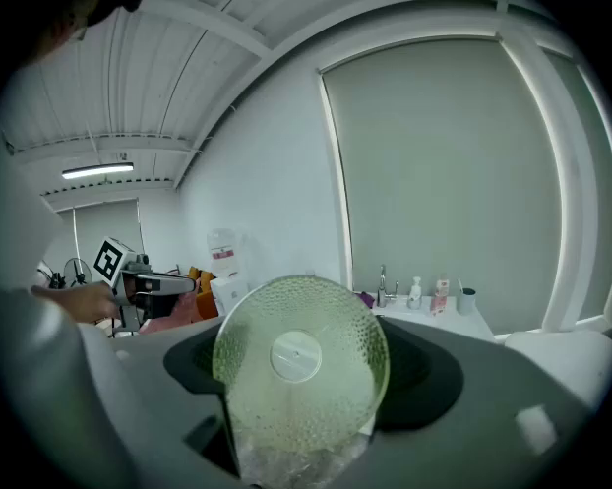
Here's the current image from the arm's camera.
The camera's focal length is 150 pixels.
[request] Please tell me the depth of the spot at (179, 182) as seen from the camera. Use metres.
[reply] about 2.84 m
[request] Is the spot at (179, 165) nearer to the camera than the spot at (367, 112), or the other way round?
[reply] the spot at (367, 112)
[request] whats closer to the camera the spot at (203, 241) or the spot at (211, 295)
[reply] the spot at (211, 295)
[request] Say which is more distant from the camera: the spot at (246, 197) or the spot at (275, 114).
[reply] the spot at (246, 197)
